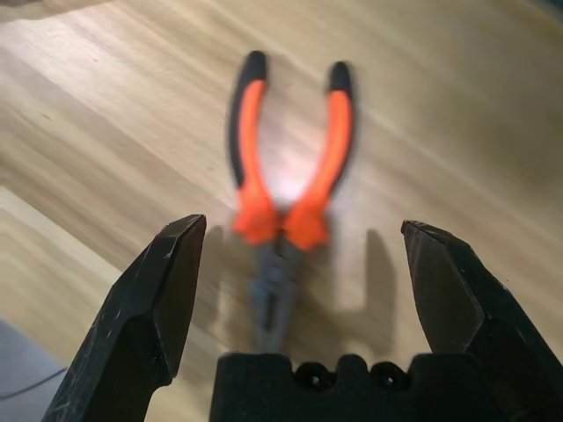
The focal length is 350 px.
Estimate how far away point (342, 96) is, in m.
0.17
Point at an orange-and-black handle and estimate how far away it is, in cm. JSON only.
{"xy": [305, 229], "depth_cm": 16.2}
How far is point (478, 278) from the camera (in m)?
0.09
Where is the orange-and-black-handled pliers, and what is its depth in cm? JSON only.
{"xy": [282, 241], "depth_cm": 16.5}
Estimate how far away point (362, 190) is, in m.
0.17
